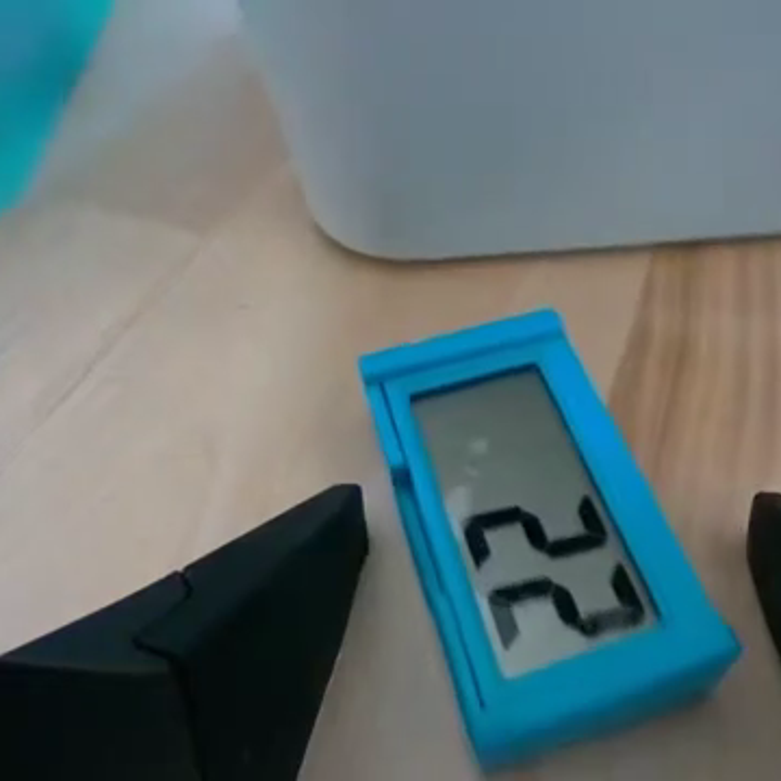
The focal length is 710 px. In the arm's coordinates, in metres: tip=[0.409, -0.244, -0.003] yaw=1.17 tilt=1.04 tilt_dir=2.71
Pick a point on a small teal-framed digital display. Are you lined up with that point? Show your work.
Small teal-framed digital display: pixel (589, 638)
Where the gripper would land if it went straight down: (550, 520)
Gap right in the picture ≈ 0.003 m
Gap up in the picture ≈ -0.022 m
Picture right, in the arm's axes = (cos(yaw), sin(yaw)) = (cos(1.17), sin(1.17)) = (0.390, 0.921)
Picture up, in the arm's axes = (-sin(yaw), cos(yaw)) = (-0.921, 0.390)
Move = gap right · picture right + gap up · picture up = 0.003 · (0.390, 0.921) + (-0.022) · (-0.921, 0.390) = (0.021, -0.006) m
New position = tip + move = (0.409, -0.244) + (0.021, -0.006) = (0.430, -0.250) m
Distance to move = √(0.021² + (-0.006)²) = 0.022 m
Lined up (within 0.02 m)? 0.022 ≥ 0.02, so no
